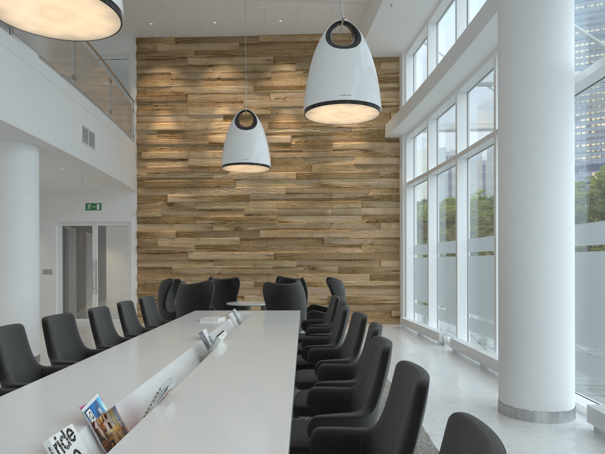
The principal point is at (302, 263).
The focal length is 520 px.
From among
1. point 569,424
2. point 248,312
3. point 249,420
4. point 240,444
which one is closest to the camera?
point 240,444

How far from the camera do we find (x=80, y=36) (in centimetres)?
386

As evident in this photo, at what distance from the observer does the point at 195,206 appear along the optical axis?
12260mm

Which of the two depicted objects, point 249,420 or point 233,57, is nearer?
point 249,420

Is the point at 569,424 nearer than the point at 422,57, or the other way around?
the point at 569,424

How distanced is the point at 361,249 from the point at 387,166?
2.00 m

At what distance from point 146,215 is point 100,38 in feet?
28.5

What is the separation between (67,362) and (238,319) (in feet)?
9.01

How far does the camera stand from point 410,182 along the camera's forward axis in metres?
11.4

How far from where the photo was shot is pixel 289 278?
420 inches

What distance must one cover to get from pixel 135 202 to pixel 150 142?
144 centimetres

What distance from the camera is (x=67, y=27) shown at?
3.71m

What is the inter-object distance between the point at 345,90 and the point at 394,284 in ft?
23.5

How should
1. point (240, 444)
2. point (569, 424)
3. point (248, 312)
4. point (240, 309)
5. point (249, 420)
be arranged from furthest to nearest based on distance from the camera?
point (240, 309) → point (248, 312) → point (569, 424) → point (249, 420) → point (240, 444)

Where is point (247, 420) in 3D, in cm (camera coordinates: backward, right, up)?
(-226, -24, -68)

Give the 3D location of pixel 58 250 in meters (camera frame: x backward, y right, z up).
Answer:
(-12.51, -5.83, 0.31)

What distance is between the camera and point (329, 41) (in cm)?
569

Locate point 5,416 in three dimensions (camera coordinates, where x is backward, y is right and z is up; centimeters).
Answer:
(-233, -132, -68)

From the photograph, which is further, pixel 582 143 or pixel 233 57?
pixel 233 57

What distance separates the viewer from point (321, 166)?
478 inches

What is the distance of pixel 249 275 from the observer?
40.1 feet

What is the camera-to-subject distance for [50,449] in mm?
1862

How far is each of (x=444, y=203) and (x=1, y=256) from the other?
24.0ft
